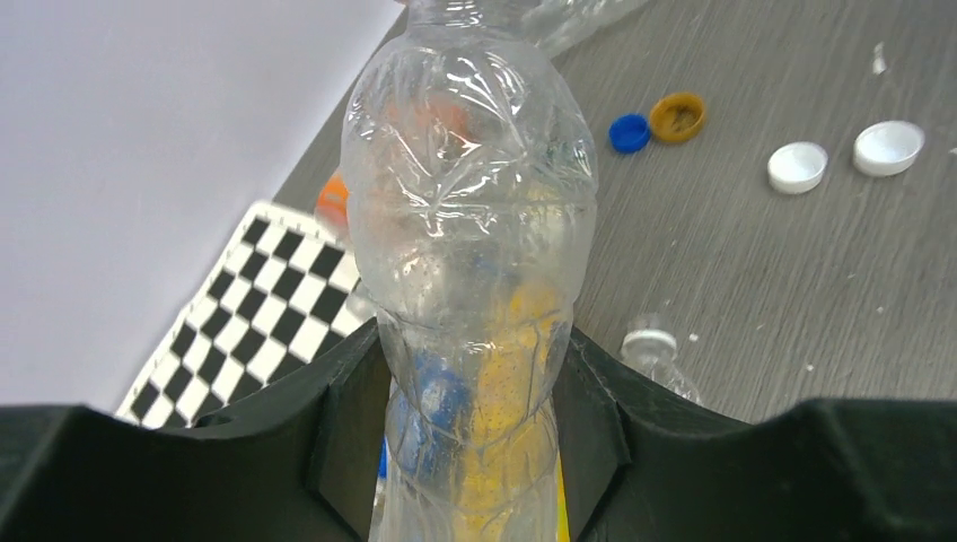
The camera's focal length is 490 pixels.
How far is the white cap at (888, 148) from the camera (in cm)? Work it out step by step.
Physical size: about 3.3 cm
Edges: (888, 121), (888, 175)
Size in the image = 175 - 121 = 54 px
Depth = focal length * physical size / size in the image = 490 * 3.3 / 54 = 29.9 cm
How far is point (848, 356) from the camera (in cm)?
26.4
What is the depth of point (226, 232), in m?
0.601
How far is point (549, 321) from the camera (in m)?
0.104
